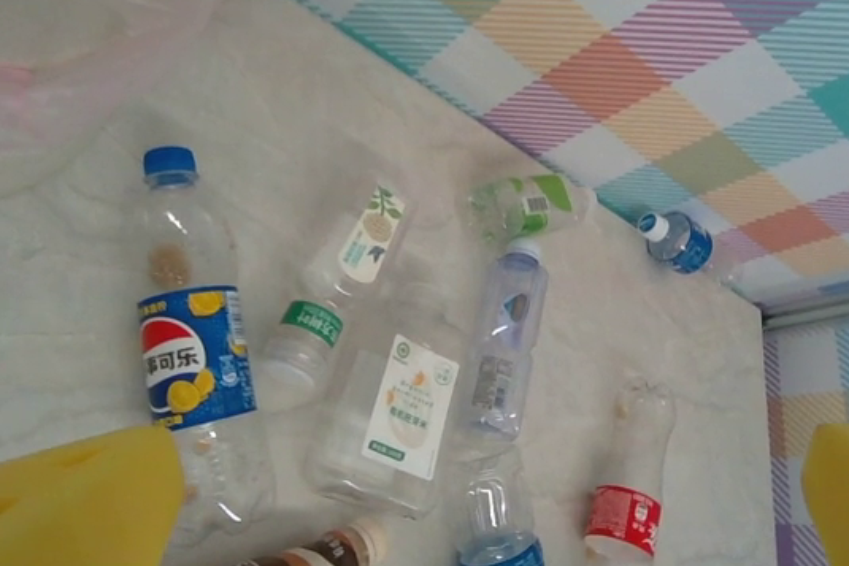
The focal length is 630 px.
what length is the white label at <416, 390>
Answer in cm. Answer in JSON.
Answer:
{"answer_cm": 8.5}
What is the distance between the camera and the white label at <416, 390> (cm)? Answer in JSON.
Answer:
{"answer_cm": 44.5}
